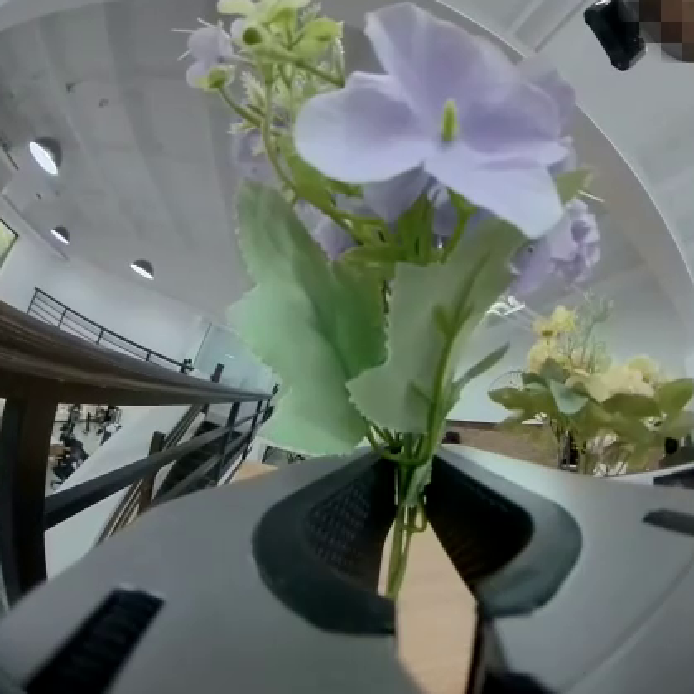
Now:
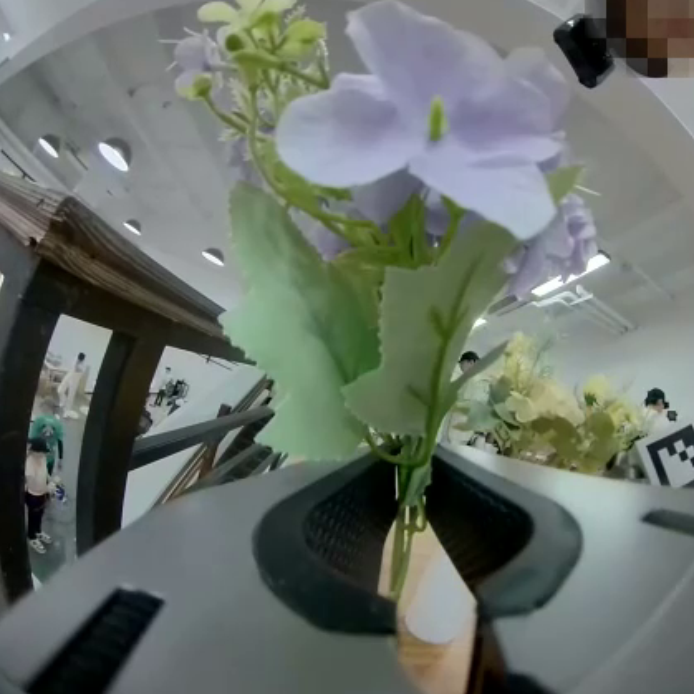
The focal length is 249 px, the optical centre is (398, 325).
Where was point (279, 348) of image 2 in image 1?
moved
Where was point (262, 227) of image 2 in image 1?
moved
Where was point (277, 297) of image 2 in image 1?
moved
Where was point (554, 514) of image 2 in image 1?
on the gripper
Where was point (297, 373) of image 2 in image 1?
moved
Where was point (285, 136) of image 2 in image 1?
moved
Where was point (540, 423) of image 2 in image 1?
hidden
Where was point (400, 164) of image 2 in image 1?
moved
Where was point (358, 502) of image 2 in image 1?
on the gripper
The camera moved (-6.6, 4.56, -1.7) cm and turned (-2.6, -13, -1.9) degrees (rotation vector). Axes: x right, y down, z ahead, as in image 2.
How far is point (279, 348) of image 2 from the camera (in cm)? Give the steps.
Same point in image 1: it moved, so can't triangulate
Estimated depth ≈ 7.9 cm
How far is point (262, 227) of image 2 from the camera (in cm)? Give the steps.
Same point in image 1: it moved, so can't triangulate
Estimated depth ≈ 7.6 cm
